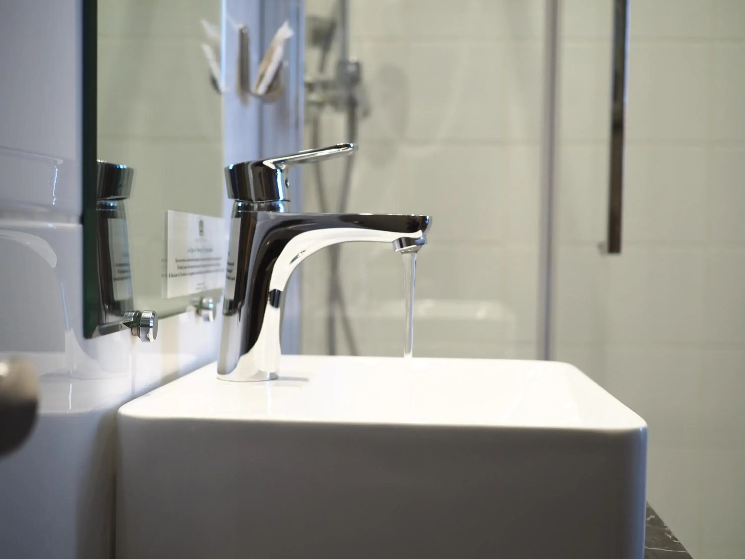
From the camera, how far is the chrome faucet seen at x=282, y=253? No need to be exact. 0.71 m
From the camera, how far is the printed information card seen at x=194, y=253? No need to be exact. 0.77 m
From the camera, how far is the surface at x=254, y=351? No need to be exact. 0.72 m
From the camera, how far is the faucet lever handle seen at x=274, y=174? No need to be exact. 0.70 m
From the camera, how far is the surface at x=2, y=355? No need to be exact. 0.51 m
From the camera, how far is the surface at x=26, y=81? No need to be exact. 0.54 m
